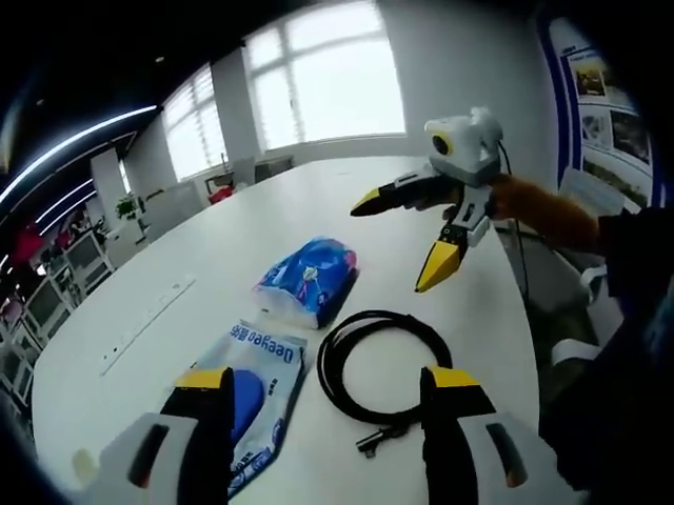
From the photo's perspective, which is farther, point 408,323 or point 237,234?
point 237,234

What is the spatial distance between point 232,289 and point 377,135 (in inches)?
80.42

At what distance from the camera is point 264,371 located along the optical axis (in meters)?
0.20

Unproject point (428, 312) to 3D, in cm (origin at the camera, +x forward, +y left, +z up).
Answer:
(24.9, -11.6, -5.5)

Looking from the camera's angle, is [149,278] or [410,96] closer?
[149,278]

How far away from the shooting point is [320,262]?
0.966 ft

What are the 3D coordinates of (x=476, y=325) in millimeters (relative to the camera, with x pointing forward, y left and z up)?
(215, -169, -68)

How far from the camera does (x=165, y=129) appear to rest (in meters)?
2.74

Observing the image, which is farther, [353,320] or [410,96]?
[410,96]

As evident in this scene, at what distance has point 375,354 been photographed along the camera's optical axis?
216 mm

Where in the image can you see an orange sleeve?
(548,210)

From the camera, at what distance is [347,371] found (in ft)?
0.67

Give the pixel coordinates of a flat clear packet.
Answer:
[253, 391]

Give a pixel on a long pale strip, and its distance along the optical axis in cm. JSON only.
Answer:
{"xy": [147, 321], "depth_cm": 30.5}

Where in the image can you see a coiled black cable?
(381, 363)

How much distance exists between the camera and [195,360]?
0.754 feet

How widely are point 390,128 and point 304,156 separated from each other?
0.97 meters

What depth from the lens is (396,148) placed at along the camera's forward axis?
1.81 meters

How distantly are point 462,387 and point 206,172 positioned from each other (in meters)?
3.84

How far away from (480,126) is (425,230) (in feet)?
0.94

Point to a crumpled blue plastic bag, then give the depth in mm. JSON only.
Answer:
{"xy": [311, 276], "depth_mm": 276}

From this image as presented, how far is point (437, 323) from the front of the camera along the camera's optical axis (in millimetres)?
232
